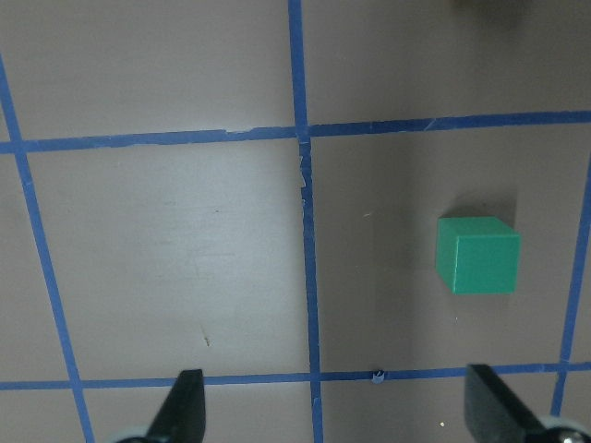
horizontal and vertical TCP correction for the green block - 5 inches to the right, then 0 inches up.
the green block ahead of fingertips along the gripper's axis - 7 inches.
